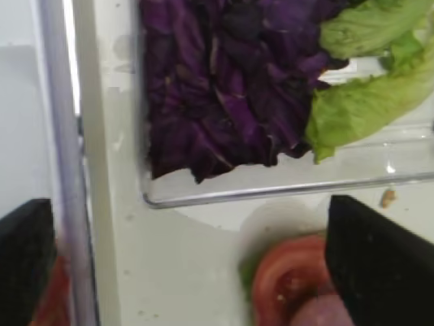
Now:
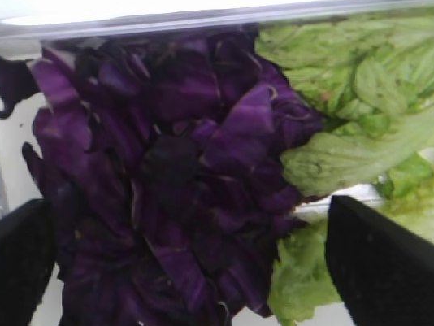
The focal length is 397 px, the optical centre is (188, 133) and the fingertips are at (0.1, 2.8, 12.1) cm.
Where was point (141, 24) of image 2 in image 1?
out of view
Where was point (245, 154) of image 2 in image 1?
[295, 19]
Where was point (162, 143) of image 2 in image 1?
[237, 7]
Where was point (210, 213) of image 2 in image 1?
[266, 66]
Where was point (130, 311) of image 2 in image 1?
[201, 143]
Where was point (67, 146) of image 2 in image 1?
[167, 8]
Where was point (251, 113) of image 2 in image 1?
out of view
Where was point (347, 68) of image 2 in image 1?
out of view
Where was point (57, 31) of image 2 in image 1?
out of view
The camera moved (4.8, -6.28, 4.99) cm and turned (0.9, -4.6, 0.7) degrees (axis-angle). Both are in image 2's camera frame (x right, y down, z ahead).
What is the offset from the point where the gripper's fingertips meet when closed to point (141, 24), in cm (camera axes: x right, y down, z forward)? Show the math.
Match in image 1: out of view, so can't triangulate
Depth by eye ≈ 12.2 cm
Right of the camera = (x - centre x) × depth / focal length = (141 - 188) × 12.2 / 397 = -1.4 cm
Down from the camera = (y - centre y) × depth / focal length = (24 - 133) × 12.2 / 397 = -3.3 cm
Offset = (right, down, depth) - fingertips = (-1.4, -3.3, 12.2) - (0.1, 2.8, 12.1) = (-1.5, -6.1, 0.1) cm
Would the fingertips close on that exact spot? no
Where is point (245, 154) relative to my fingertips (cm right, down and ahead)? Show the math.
Match in image 1: (295, 19)
Lens distortion: small
With the camera's turn undone = (295, 19) rotated by (-0.9, 4.6, -0.7) degrees = (328, 21)
Parallax in y = 21 - 154 = -133 px
Pixels from centre = 21 - 133 = -112 px
Depth = (focal length × move down - pixels from centre × move ahead) / parallax = (397 × (-6.28) - (-112) × 4.99) / (-133) = (-2493.16 - (-558.88)) / (-133) = -1934.28 / (-133) = 14.5 cm
Right of the camera = (x - centre x) × depth / focal length = (245 - 188) × 14.5 / 397 = 2.1 cm
Down from the camera = (y - centre y) × depth / focal length = (154 - 133) × 14.5 / 397 = 0.8 cm
Offset = (right, down, depth) - fingertips = (2.1, 0.8, 14.5) - (0.1, 2.8, 12.1) = (2.0, -2.0, 2.4) cm
Would the fingertips close on that exact spot? no
